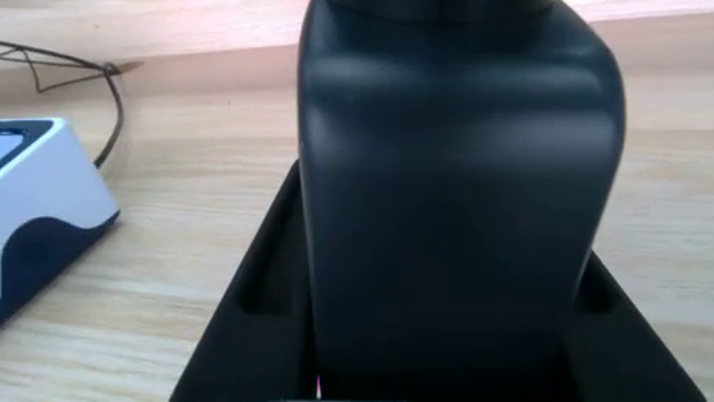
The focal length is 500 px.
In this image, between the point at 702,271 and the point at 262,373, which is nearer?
the point at 262,373

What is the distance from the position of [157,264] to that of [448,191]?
241 mm

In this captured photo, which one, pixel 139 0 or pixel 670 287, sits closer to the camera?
pixel 670 287

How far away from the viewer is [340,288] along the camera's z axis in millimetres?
64

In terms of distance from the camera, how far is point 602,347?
73mm

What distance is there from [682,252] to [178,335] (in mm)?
215

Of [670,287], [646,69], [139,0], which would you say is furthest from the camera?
[139,0]

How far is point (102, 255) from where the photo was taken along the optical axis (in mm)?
284

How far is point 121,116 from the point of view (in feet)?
1.486

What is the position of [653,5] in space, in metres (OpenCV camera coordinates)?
(0.260, -0.172, 0.421)

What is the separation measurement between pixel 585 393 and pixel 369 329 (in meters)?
0.030

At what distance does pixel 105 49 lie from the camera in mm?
644

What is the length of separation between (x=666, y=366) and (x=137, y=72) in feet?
1.985

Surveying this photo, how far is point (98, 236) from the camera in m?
0.296

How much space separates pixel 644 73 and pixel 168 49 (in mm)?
516

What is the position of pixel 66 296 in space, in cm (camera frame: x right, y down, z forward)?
(-14.7, 4.8, 25.8)

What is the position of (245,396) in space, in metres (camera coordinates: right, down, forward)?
(-0.014, 0.025, 0.066)

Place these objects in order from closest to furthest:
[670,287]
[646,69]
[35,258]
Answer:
[670,287] < [35,258] < [646,69]

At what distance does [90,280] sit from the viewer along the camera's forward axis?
0.871 ft

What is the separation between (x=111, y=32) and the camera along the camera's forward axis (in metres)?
0.624

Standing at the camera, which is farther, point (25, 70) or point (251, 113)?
point (25, 70)

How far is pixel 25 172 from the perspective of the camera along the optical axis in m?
0.250

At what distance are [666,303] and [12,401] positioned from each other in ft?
0.854
